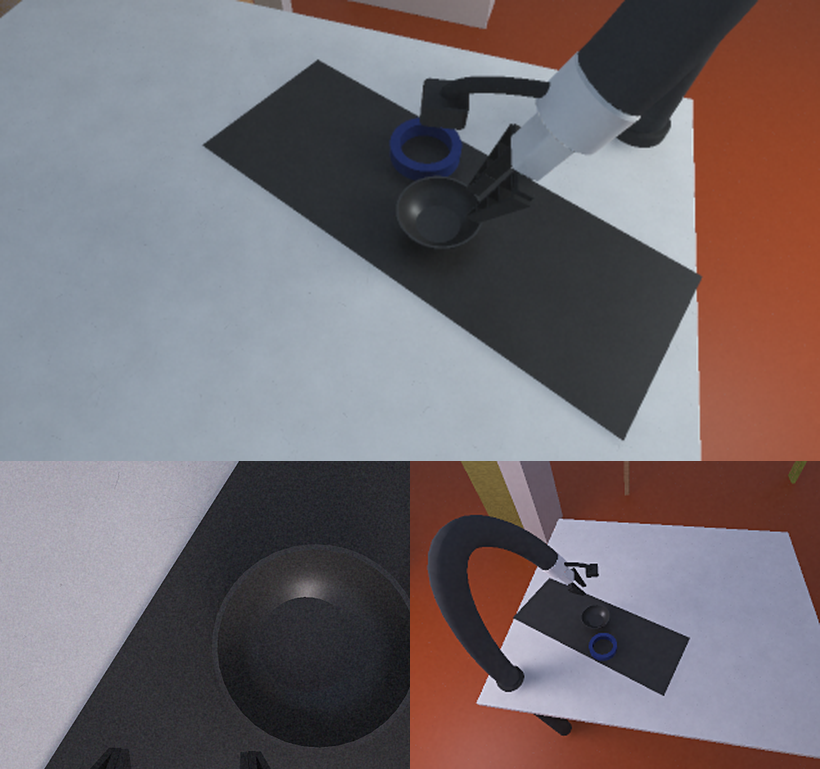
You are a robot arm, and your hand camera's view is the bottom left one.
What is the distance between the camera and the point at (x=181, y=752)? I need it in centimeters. approx. 23.5 centimeters
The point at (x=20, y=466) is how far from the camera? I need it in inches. approx. 10.1 inches
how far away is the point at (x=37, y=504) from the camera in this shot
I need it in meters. approx. 0.253 meters
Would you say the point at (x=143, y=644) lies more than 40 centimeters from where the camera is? no
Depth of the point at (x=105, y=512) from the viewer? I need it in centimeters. approx. 24.7 centimeters
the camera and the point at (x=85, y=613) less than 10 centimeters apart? no
